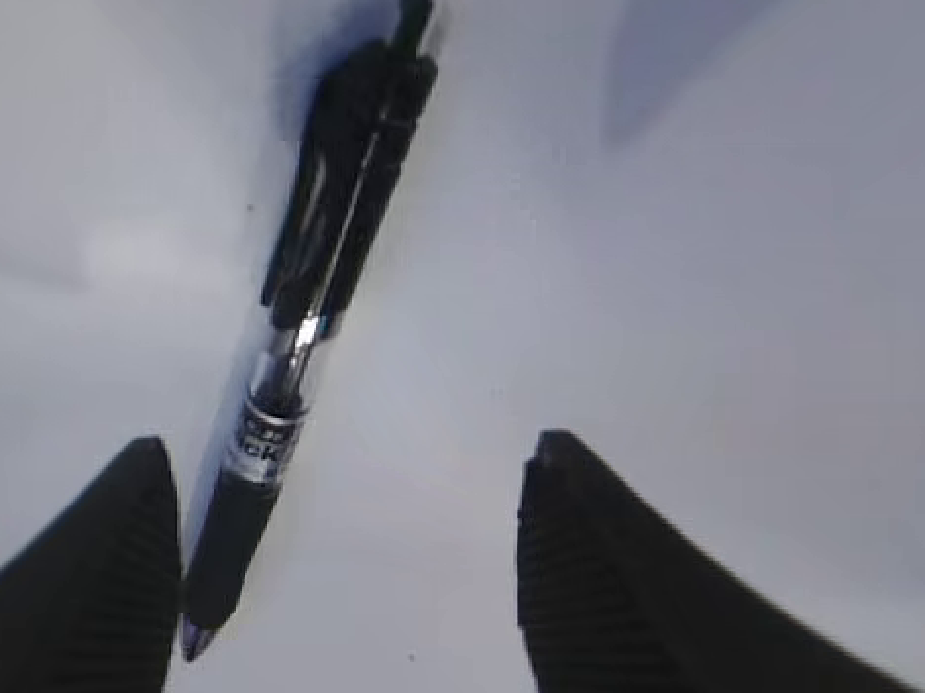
### How do I get my jaws over to the black pen? Need all three directions. Reply in plain English.
Travel 2 mm left, 12 mm up and 39 mm forward.

